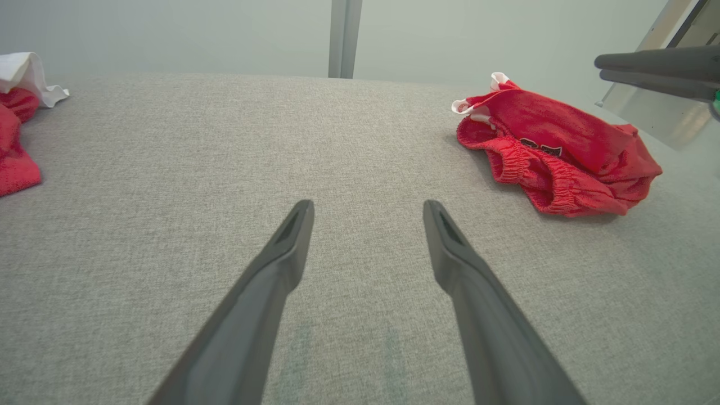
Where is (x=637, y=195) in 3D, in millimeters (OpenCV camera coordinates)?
(241, 1, 227)

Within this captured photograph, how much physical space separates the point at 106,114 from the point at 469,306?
34.9 cm

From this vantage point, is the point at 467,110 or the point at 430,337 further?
the point at 467,110

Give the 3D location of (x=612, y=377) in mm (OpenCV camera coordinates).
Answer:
(160, 116, 161)

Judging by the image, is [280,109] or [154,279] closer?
[154,279]

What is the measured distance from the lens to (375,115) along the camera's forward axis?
319 millimetres

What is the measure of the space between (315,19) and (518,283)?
668mm

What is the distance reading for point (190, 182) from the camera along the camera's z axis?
0.672 feet

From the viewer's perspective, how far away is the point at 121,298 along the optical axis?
0.144m

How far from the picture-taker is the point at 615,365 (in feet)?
0.543

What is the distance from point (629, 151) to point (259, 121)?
330mm

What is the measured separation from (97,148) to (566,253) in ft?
1.279

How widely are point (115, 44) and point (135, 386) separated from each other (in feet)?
2.405

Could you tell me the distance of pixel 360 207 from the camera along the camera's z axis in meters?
0.210

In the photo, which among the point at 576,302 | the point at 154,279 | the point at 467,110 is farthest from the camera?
the point at 467,110

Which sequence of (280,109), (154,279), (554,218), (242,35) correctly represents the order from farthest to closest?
(242,35)
(280,109)
(554,218)
(154,279)

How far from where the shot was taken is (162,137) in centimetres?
23.9

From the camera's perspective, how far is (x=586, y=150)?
223mm

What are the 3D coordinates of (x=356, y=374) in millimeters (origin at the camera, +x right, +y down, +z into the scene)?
(-1, 94, 140)

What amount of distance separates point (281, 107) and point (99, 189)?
0.179 meters

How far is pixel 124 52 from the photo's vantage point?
575 millimetres

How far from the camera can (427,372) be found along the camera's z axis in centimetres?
14.6

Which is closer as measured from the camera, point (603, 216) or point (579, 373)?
point (579, 373)
